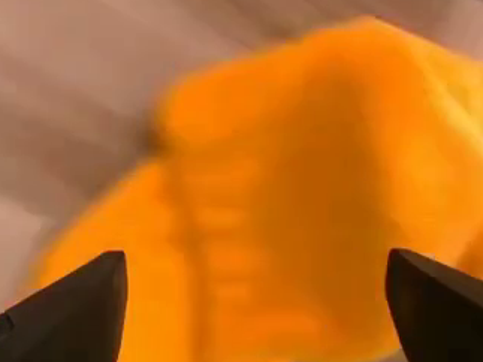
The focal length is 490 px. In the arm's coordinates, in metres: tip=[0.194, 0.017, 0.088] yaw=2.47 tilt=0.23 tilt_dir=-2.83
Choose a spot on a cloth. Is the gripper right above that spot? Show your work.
Cloth: at (355, 147)
Going straight down, the gripper lands at: (216, 201)
Offset right in the picture ≈ 0.042 m
Offset up in the picture ≈ 0.022 m
Picture right, in the arm's axes = (cos(yaw), sin(yaw)) = (cos(2.47), sin(2.47)) = (-0.783, 0.622)
Picture up, in the arm's axes = (-sin(yaw), cos(yaw)) = (-0.622, -0.783)
Move = offset right * picture right + offset up * picture up = 0.042 * (-0.783, 0.622) + 0.022 * (-0.622, -0.783) = (-0.047, 0.009) m
New position = tip + move = (0.194, 0.017) + (-0.047, 0.009) = (0.147, 0.026) m
Length of the move = sqrt((-0.047)^2 + 0.009^2) = 0.048 m
Lined up (within 0.02 m)? 0.048 >= 0.02, so no
